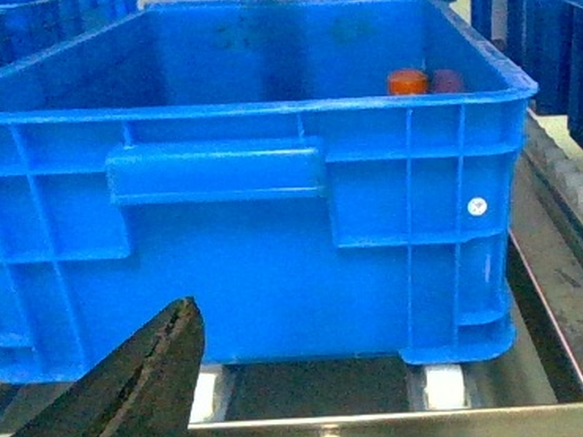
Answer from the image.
Judging by eye, point (90, 414) is 0.078 m from the camera.
From where the picture was taken, point (167, 182) is about 0.310 m away.
Seen from the camera, point (508, 32) lies at a depth of 0.853 m.
